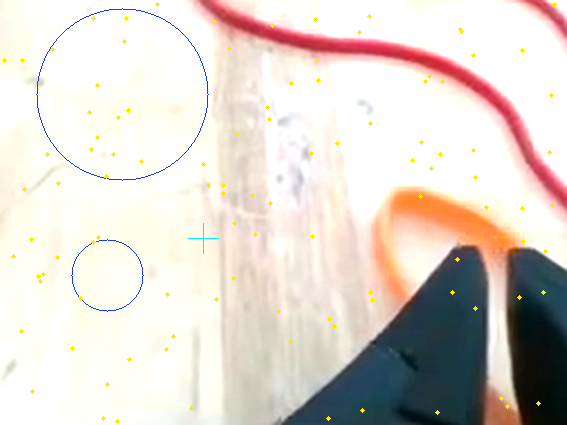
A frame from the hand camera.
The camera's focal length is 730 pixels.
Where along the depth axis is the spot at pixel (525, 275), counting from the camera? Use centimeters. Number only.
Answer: 9.2
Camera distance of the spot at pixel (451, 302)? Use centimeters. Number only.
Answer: 8.4
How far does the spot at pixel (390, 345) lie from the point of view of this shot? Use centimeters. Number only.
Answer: 7.5
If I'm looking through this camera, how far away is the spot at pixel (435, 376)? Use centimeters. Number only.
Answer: 6.7
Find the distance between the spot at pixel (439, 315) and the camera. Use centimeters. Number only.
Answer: 8.1
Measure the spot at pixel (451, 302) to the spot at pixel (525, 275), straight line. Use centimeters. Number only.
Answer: 1.5
